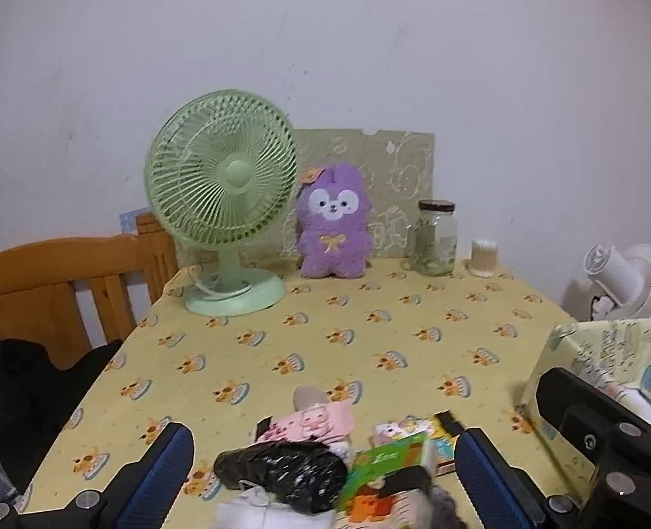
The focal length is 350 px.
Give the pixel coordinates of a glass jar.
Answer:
(436,239)

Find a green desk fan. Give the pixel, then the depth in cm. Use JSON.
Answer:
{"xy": [225, 204], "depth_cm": 42.6}

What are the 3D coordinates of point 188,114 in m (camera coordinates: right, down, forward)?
(-0.162, -0.189, 0.380)

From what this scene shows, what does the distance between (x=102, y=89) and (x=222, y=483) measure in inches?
31.17

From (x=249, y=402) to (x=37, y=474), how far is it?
235 mm

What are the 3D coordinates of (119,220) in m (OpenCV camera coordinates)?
(-0.449, -0.116, 0.683)

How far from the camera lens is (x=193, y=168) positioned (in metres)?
0.402

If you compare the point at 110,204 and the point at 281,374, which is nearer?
the point at 281,374

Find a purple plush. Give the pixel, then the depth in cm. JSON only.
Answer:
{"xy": [333, 221], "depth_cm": 63.0}

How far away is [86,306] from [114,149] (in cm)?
38.3

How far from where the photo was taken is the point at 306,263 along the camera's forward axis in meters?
0.652

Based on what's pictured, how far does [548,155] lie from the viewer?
708 millimetres

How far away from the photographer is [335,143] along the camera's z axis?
685 mm

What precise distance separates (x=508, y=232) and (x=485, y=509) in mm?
807

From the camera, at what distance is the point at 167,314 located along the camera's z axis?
1.696ft

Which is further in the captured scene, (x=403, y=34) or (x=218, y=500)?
(x=403, y=34)

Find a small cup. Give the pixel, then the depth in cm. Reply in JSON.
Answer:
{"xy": [484, 257], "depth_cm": 65.1}

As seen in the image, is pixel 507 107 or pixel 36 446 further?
pixel 507 107

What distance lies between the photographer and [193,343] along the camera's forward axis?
43.3 cm

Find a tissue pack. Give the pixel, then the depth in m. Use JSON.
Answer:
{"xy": [385, 507], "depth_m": 0.143}

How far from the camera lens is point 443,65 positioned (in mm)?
644

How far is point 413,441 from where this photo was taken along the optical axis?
0.600ft

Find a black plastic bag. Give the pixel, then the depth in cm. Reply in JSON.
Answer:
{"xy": [284, 470], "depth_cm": 19.7}
